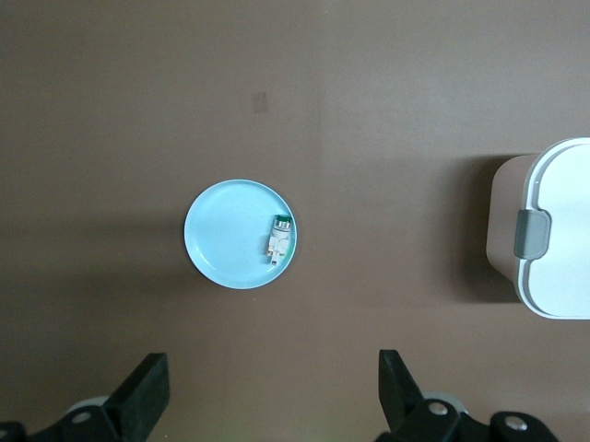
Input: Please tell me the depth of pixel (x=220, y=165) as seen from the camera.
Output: About 582 mm.
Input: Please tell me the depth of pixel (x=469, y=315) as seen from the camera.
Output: About 635 mm.
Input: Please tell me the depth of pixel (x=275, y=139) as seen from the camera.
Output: About 574 mm.
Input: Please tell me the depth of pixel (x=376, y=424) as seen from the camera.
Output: About 677 mm.
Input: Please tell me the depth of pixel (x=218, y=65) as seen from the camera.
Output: About 552 mm.
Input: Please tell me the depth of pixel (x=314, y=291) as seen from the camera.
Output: About 625 mm.
